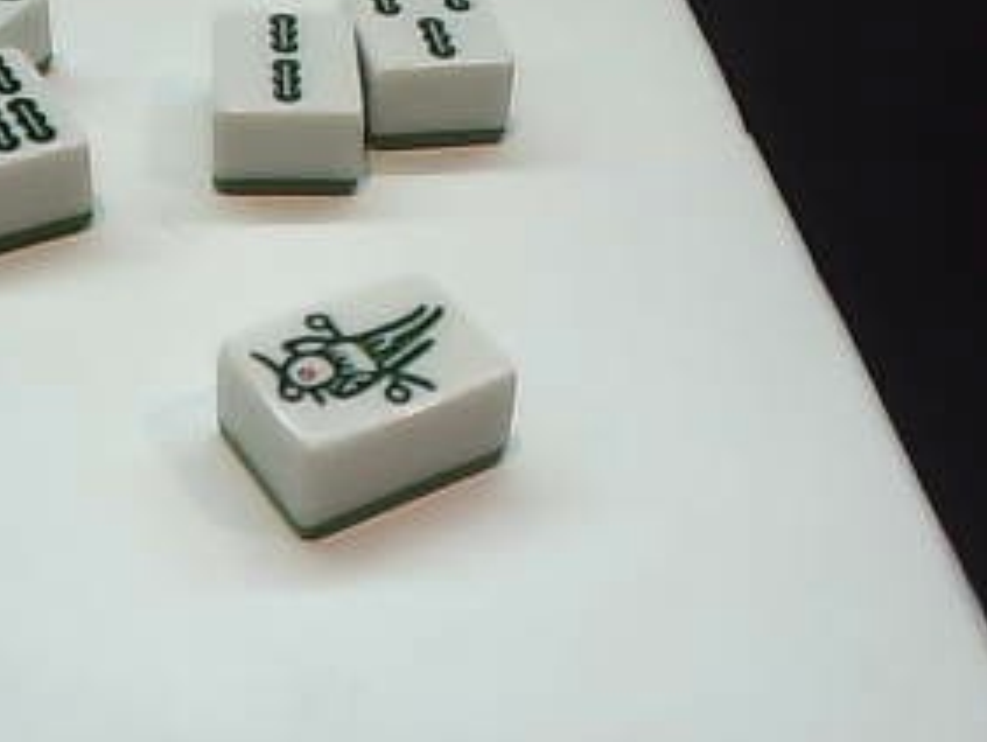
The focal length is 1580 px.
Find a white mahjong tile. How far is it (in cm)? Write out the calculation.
Position in the image: (372, 393)
Endpoints: (240, 453), (491, 345)
Size in pixels = sqrt((491 - 240)^2 + (453 - 345)^2) = 273 px
True size: about 4.8 cm
Depth = focal length * true size / size in pixels = 1580 * 4.8 / 273 = 27.8 cm
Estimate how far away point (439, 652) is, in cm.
25.3
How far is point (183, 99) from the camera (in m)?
0.377
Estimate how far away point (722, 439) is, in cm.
29.2
